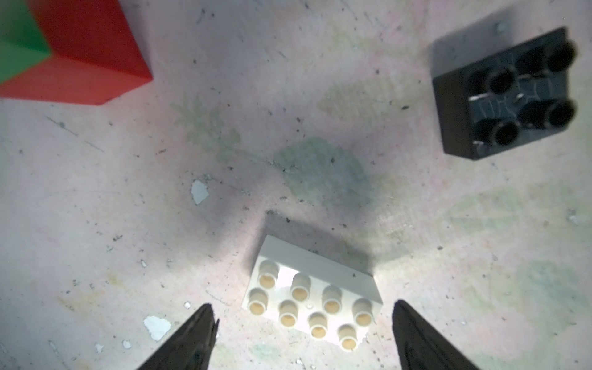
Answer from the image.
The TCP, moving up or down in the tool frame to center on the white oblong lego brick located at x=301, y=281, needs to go 1 centimeter up.
